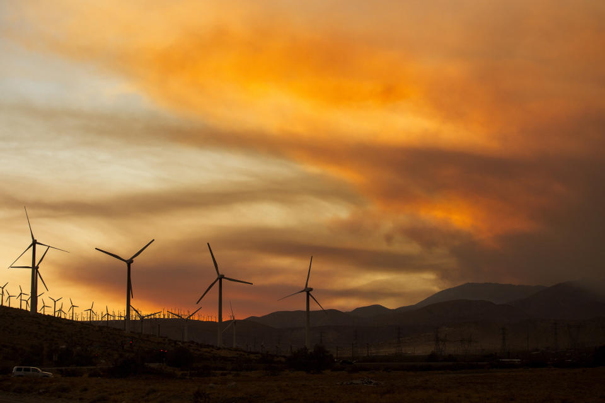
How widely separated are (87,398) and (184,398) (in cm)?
989

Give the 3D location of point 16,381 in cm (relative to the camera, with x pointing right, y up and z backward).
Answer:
(-3454, -2170, -7688)

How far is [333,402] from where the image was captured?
5788cm

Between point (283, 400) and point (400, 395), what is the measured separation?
12012 mm

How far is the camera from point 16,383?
74500 mm

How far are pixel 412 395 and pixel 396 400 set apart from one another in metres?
4.51

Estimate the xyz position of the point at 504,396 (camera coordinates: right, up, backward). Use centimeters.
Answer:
(2001, -1933, -6316)

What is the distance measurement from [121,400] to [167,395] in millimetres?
4591

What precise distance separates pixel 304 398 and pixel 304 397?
20.0 inches

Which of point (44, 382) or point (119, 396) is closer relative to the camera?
point (119, 396)

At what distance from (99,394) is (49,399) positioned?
475cm

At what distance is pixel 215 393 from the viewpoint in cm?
6556

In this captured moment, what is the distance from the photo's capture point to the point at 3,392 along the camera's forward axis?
6931 centimetres

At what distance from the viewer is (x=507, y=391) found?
68.6 metres

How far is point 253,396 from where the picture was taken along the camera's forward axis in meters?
62.5

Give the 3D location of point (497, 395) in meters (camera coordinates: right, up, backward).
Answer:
(19.52, -19.45, -63.78)

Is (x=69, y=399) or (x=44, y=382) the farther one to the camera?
(x=44, y=382)

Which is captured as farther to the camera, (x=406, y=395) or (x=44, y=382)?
(x=44, y=382)

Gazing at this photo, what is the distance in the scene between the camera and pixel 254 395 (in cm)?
6306

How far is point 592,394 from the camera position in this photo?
66000mm

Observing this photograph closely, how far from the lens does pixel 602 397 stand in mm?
63531
